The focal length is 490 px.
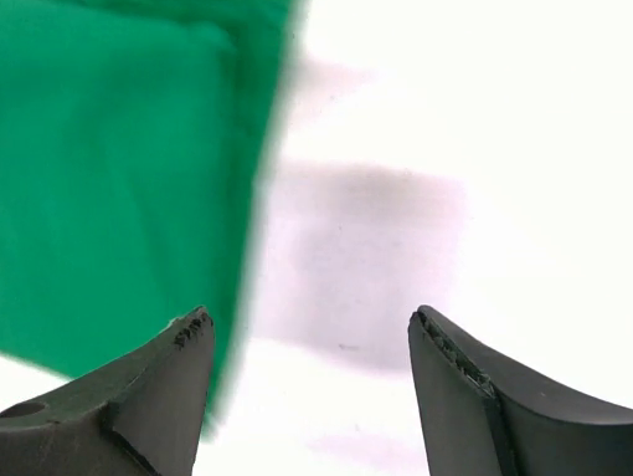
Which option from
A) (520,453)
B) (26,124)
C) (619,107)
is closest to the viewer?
(520,453)

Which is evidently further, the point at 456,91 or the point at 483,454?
the point at 456,91

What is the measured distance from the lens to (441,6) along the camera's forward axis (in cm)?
18.8

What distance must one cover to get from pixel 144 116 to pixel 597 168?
200mm

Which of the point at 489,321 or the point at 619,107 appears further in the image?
the point at 489,321

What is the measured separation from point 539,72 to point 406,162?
5.9cm

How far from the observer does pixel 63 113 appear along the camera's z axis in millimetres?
250

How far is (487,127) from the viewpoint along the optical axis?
0.192m

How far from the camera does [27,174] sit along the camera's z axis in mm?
270

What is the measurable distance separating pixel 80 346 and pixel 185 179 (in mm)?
134

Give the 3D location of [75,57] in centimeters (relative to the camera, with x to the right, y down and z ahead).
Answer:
(-11.8, -8.8, 23.7)

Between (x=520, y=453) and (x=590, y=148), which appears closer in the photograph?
(x=520, y=453)

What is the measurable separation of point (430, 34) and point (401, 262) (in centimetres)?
9.5

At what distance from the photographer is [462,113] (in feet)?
0.637

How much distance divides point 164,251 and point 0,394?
0.641 feet

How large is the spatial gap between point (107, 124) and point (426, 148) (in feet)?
0.519

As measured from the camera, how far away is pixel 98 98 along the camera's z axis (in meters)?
0.240

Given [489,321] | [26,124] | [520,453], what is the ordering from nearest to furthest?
[520,453] → [489,321] → [26,124]

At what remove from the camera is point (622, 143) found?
178 millimetres

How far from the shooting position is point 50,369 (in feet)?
1.016

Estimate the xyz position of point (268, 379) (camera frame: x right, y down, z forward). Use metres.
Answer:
(-0.025, 0.075, 0.256)

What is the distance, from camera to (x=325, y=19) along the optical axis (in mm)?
203

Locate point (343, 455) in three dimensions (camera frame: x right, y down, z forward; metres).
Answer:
(0.014, 0.113, 0.251)
